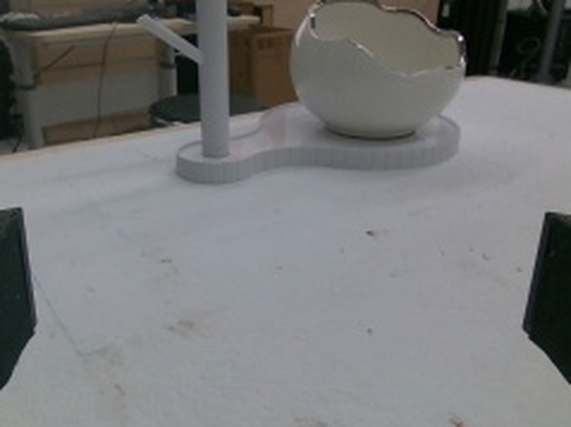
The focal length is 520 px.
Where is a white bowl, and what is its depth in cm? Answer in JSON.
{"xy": [376, 63], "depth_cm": 36.0}
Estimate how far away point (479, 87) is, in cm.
66.1
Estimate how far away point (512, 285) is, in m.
0.241
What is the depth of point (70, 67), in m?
1.872
